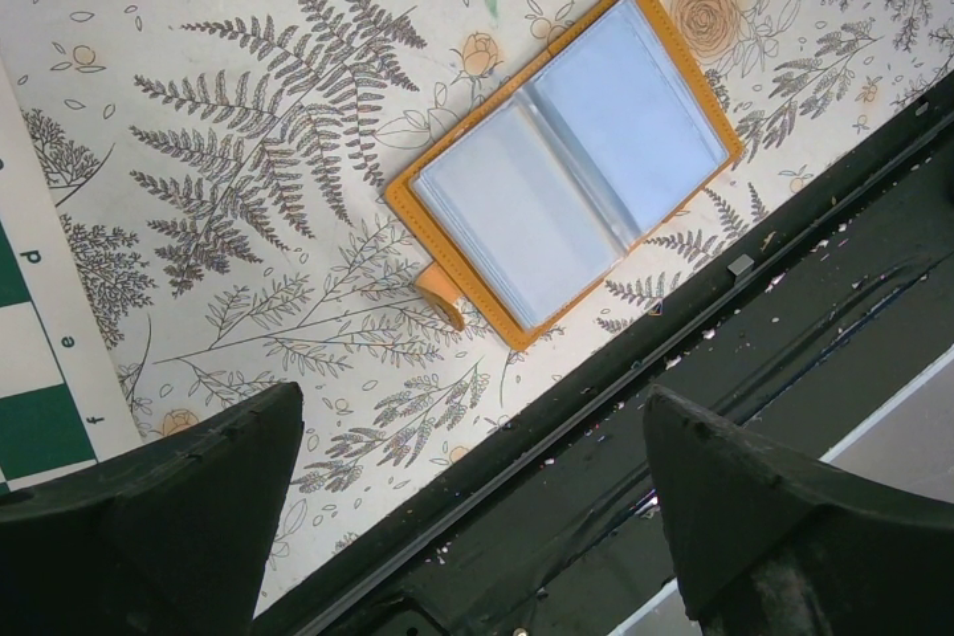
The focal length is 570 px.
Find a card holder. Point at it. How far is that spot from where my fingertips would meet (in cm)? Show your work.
Where the fingertips would meet: at (468, 396), depth ≈ 14.9 cm
Card holder: at (592, 145), depth ≈ 26.8 cm
Ahead = object depth - fingertip depth = 26.8 - 14.9 = 11.9 cm
Right of the fingertips ≈ 5.7 cm
Down from the fingertips ≈ -10.3 cm
Straight-line distance = √(ahead² + right² + down²) = √(11.9² + 5.7² + (-10.3)²) = 16.7 cm
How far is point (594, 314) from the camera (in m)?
0.30
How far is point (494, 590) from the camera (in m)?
0.32
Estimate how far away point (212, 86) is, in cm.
23.4
